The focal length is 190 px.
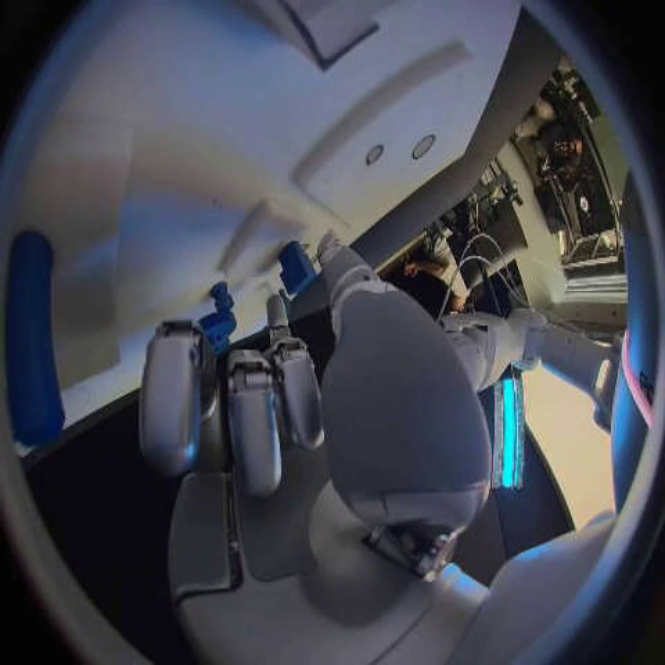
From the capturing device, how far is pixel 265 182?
0.246 ft

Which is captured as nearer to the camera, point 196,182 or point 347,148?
point 196,182

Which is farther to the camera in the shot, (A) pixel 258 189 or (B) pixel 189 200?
(A) pixel 258 189

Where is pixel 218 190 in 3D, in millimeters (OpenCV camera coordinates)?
(-46, -48, 62)

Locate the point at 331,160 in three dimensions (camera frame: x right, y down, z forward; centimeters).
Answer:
(0.2, -6.9, 7.8)

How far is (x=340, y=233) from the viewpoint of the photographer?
0.569 ft

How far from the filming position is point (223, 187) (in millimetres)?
63

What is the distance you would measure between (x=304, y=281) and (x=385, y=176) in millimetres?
91

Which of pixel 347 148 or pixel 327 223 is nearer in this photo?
pixel 347 148

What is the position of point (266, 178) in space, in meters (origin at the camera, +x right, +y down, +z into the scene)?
(-0.029, -0.058, 0.073)

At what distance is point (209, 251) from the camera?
8.8 centimetres

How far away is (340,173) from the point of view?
0.090 metres

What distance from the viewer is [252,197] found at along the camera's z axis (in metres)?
0.078

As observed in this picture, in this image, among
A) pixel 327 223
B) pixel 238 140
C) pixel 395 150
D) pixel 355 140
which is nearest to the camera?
pixel 238 140

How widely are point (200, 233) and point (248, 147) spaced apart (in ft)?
0.134

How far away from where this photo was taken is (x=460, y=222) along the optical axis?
604 millimetres

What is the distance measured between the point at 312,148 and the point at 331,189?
0.092 ft

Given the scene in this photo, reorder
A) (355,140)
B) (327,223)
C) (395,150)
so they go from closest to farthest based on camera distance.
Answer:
1. (355,140)
2. (395,150)
3. (327,223)

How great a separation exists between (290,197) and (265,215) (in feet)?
0.055

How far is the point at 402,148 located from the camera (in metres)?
0.095

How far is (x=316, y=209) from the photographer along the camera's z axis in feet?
0.387

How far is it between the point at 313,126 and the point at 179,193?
2.33 inches

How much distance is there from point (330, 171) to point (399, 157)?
60 mm
